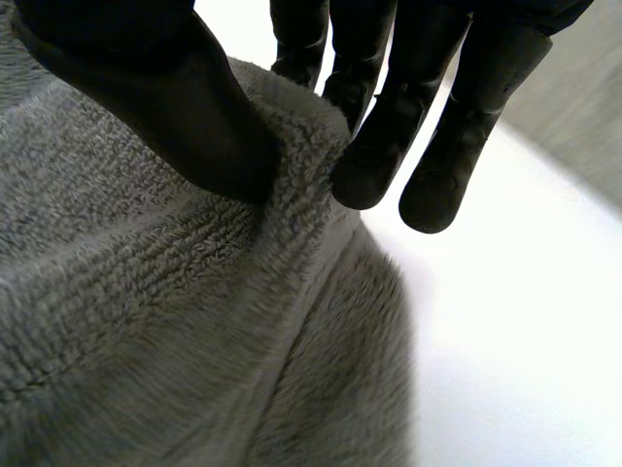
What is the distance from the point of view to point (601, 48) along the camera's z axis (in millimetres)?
449

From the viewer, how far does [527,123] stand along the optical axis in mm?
522

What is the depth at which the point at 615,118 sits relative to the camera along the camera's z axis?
448mm

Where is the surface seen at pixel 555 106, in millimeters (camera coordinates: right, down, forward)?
(322, -161, 493)

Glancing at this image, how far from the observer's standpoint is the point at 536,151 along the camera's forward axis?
1.697 ft

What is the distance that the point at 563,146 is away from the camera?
493 millimetres

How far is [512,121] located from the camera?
53.6 centimetres

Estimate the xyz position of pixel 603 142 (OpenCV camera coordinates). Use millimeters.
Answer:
(359, -107, 460)

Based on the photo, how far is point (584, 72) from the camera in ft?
1.522

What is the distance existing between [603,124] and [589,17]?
128mm

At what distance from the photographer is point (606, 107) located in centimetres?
45.3

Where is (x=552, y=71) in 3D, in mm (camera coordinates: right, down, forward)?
(316, -205, 490)

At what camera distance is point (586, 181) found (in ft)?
1.570

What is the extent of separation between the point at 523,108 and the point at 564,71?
0.200ft
